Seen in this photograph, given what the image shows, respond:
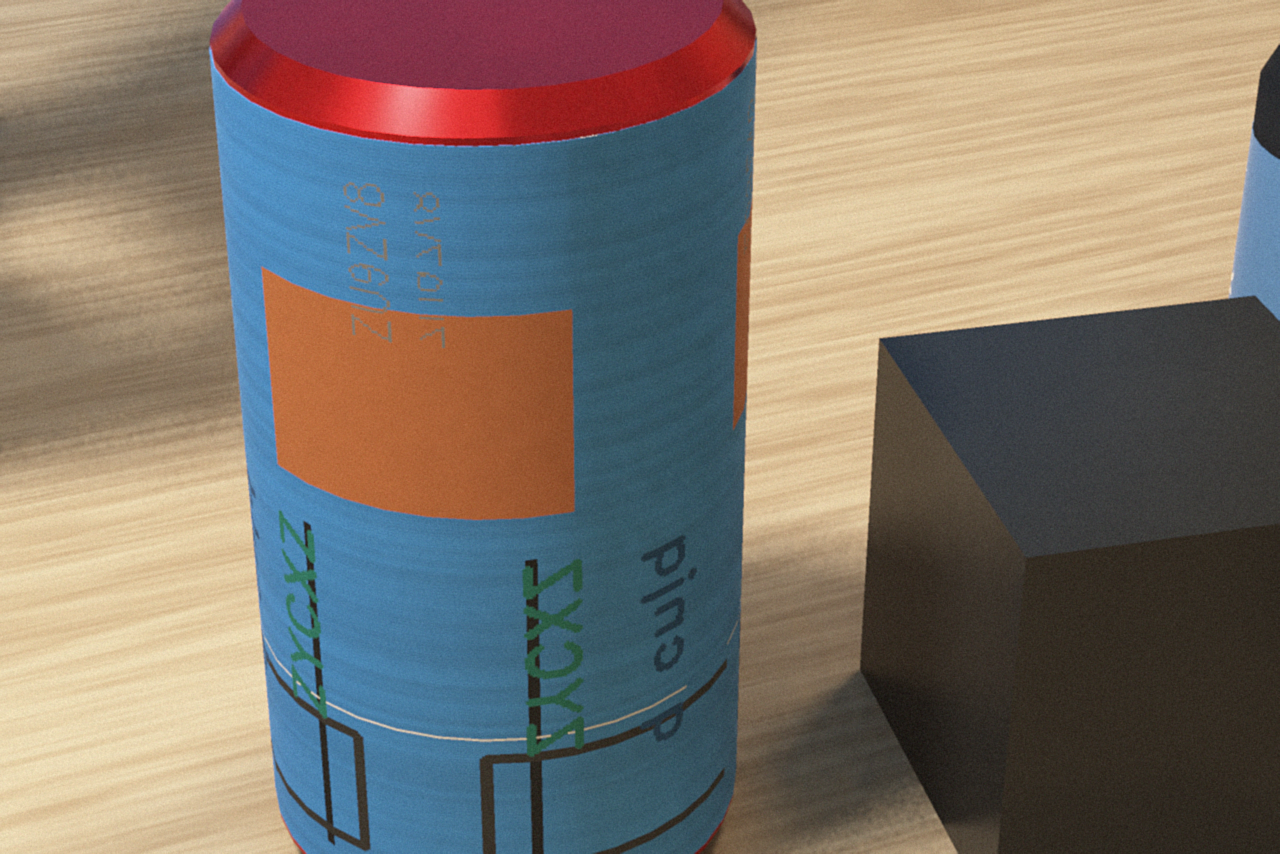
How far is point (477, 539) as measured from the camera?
0.998 ft

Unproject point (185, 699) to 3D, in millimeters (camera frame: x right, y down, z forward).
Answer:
(-69, 42, 385)

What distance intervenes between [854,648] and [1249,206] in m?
0.111

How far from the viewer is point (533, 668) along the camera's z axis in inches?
12.39

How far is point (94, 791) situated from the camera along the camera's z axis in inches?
14.41

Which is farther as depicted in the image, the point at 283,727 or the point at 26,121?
the point at 26,121

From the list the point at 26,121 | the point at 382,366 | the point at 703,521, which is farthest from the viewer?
the point at 26,121

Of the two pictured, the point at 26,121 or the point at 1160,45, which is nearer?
the point at 26,121

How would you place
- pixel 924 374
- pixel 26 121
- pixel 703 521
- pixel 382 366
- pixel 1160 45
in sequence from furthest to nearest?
1. pixel 1160 45
2. pixel 26 121
3. pixel 924 374
4. pixel 703 521
5. pixel 382 366

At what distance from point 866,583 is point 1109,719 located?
6.1 centimetres

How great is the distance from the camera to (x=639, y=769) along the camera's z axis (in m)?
0.330

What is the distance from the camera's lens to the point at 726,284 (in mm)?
307

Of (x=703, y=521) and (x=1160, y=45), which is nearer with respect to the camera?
(x=703, y=521)

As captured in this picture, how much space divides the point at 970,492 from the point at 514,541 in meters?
0.065

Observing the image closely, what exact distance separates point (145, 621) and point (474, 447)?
12.4cm

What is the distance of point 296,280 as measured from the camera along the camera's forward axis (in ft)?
0.968

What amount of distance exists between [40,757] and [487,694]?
91mm

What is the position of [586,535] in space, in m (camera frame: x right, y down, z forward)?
(-0.007, 0.013, 0.307)

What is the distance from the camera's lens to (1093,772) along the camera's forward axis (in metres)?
0.334

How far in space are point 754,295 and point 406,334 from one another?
215mm

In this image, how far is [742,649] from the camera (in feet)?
1.302

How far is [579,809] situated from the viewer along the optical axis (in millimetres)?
328

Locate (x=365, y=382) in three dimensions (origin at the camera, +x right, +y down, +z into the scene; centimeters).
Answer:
(-3.2, -0.5, 29.6)
